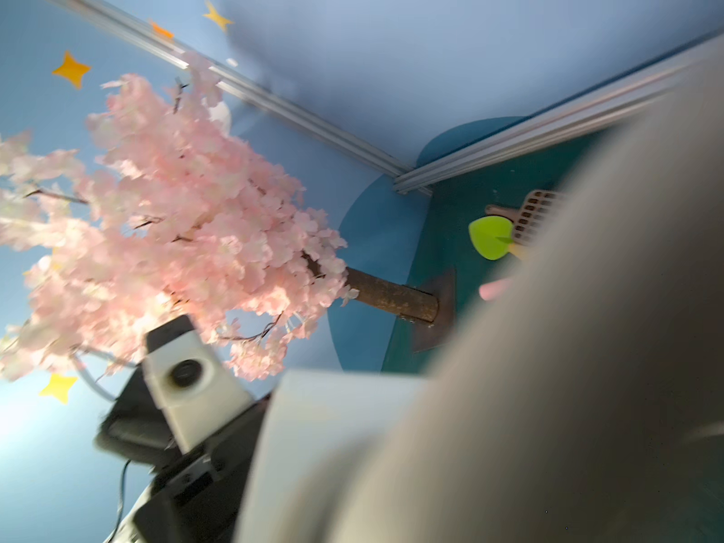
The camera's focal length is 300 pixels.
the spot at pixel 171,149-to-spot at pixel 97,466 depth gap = 7.7 inches
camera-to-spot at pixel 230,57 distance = 23.0 inches
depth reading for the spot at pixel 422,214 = 32.6 inches
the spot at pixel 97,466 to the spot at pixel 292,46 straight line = 31.4 inches
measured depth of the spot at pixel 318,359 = 30.3 inches
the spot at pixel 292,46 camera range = 19.4 inches
